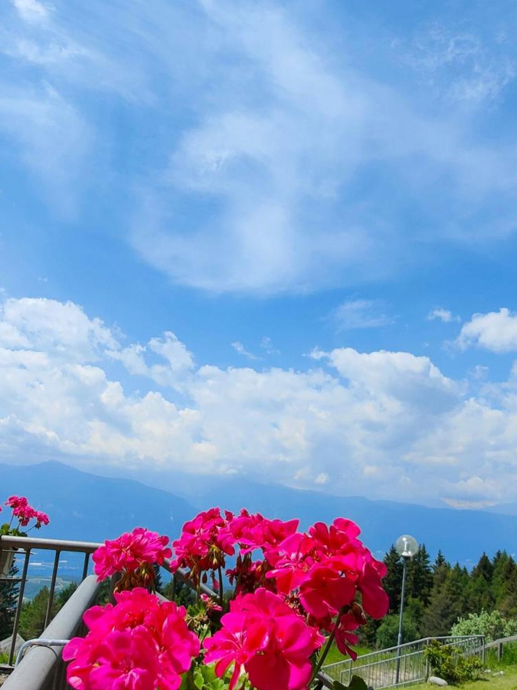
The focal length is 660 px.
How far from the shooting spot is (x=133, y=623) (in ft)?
3.03

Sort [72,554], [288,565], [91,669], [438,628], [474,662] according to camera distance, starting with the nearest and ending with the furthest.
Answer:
[91,669] < [288,565] < [72,554] < [474,662] < [438,628]

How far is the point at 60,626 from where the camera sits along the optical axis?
183cm

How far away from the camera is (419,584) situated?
41956mm

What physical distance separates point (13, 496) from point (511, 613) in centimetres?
3459

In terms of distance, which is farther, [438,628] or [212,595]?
[438,628]

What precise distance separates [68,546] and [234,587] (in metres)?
2.42

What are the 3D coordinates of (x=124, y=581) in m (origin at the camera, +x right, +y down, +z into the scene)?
(-0.30, 0.54, 1.47)

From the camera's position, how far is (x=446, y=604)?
3772 cm

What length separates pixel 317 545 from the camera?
106 centimetres

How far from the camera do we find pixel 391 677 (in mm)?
17491

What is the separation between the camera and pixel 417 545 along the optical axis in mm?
19540

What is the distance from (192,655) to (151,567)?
67 centimetres

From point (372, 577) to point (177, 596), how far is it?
3.86ft

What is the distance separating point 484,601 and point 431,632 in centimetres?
343

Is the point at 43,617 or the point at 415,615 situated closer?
the point at 43,617

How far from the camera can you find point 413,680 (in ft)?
56.6

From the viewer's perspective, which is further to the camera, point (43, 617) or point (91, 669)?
point (43, 617)

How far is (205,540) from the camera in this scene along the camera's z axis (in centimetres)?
156

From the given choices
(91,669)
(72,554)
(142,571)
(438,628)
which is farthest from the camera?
(438,628)

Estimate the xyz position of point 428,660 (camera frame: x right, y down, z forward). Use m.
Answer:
(4.48, 8.34, 17.15)

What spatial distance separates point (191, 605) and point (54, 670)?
0.62 meters

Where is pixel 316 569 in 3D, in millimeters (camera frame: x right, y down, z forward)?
(87, 341, 980)
